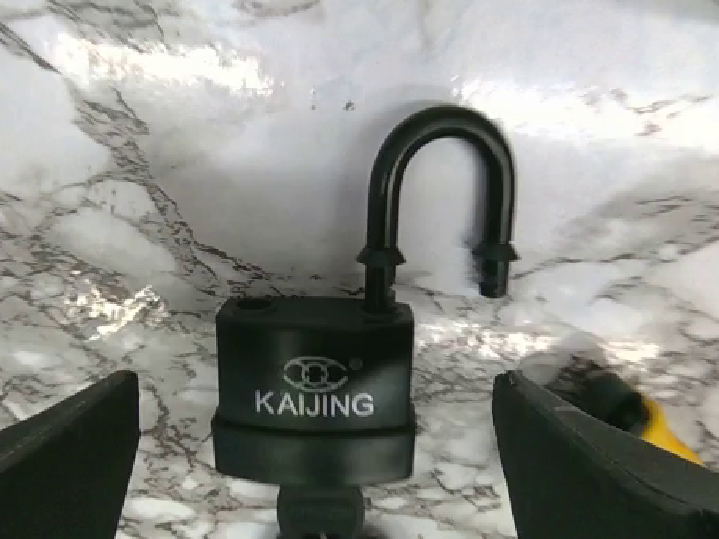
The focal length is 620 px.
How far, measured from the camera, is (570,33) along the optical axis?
162 millimetres

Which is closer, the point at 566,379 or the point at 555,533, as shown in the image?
the point at 555,533

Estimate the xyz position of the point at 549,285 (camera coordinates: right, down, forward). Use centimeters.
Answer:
(5.6, 0.5, 18.3)

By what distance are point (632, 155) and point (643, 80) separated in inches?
0.77

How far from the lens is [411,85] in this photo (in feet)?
0.535

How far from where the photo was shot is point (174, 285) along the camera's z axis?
176mm

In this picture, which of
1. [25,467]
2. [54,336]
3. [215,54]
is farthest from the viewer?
[54,336]

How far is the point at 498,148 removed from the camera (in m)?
0.161

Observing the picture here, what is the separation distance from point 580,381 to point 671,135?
0.252 ft

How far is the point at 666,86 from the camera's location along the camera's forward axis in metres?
0.167

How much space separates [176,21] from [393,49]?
0.055 m

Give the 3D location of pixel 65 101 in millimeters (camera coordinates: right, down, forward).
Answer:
(-76, -43, 159)

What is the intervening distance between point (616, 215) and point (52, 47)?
6.19 inches

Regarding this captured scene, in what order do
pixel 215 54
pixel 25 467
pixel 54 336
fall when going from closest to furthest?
pixel 25 467 < pixel 215 54 < pixel 54 336

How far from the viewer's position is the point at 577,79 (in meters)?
0.165

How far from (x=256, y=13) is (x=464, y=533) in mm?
177

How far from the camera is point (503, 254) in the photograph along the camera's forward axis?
0.558ft

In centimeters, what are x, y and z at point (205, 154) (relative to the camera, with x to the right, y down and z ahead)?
(-4.1, -3.1, 16.5)

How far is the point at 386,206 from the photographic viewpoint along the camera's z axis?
6.19 inches

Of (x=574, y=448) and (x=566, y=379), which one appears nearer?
(x=574, y=448)

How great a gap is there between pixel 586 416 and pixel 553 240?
0.078 meters

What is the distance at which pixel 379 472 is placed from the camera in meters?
0.165

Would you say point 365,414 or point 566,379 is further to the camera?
point 566,379
